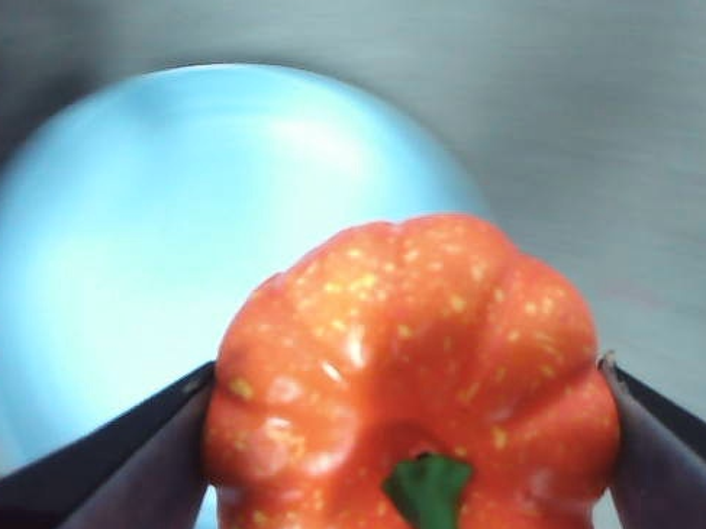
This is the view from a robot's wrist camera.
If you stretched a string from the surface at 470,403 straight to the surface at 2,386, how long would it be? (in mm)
About 217 mm.

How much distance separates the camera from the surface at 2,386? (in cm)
About 25.8 cm.

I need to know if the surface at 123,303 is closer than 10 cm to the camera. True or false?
False.

